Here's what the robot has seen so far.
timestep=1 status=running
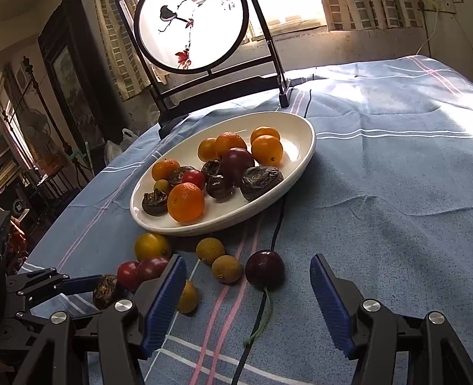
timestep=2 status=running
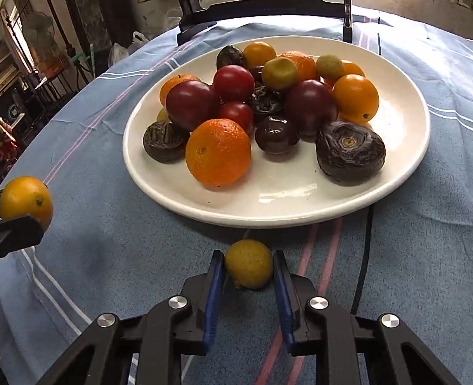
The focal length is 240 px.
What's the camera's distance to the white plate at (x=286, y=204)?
13.9 centimeters
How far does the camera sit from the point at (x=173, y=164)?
18.2 centimeters
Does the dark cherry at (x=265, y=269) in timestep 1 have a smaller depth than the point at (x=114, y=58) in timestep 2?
yes
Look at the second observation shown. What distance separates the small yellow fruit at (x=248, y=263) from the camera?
11.0 centimeters
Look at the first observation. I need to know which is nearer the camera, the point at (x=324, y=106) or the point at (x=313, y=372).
the point at (x=313, y=372)
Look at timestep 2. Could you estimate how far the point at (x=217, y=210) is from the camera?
14.4 centimeters
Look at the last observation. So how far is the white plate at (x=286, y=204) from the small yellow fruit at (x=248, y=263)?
4.6 centimeters
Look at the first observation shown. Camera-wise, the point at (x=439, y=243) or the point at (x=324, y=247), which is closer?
the point at (x=439, y=243)
